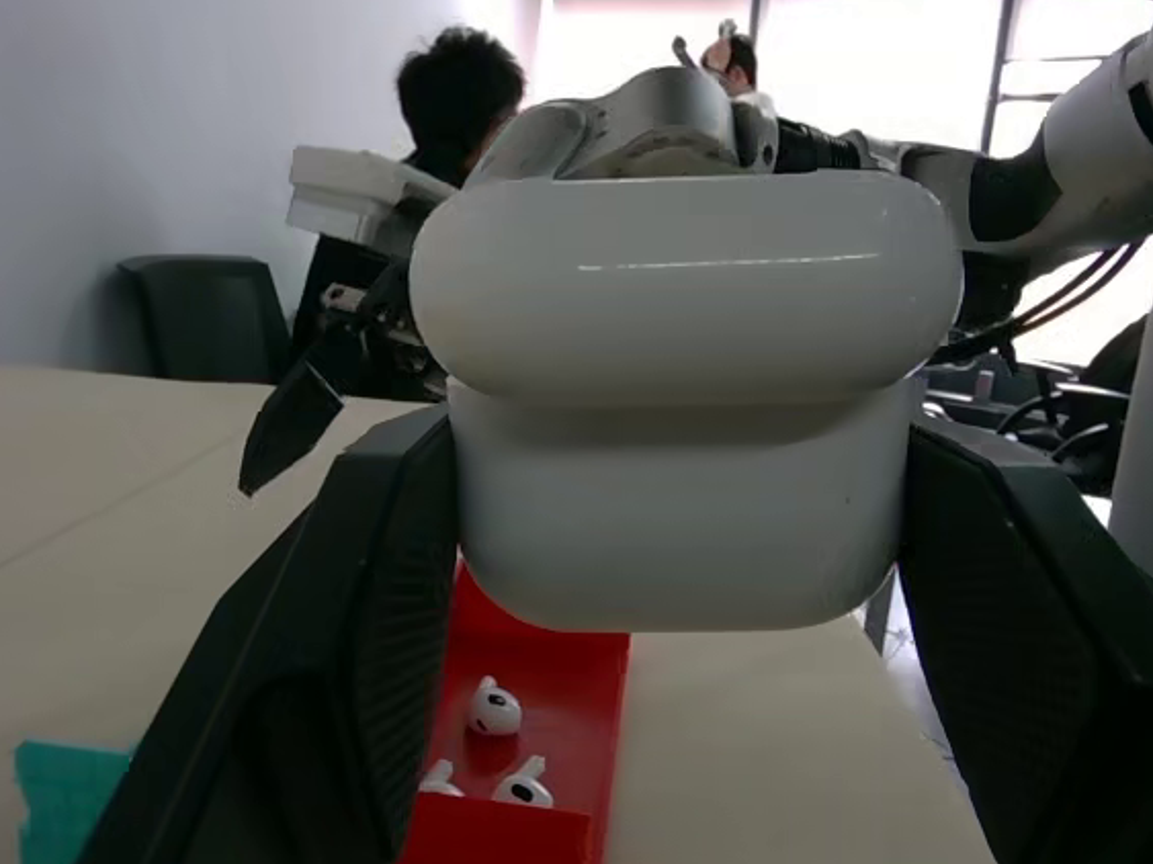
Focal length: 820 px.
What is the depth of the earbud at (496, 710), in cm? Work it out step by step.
Real size ~ 1.9 cm
Opposite edges: (474, 698), (521, 724)
Size in pixels = sqrt((521 - 474)**2 + (724 - 698)**2) = 54 px
Distance from the camera = focal length * real size / size in pixels = 820 * 1.9 / 54 = 28.9 cm
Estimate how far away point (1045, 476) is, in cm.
7.4
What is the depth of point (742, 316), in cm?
7.5
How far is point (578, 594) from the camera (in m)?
0.089
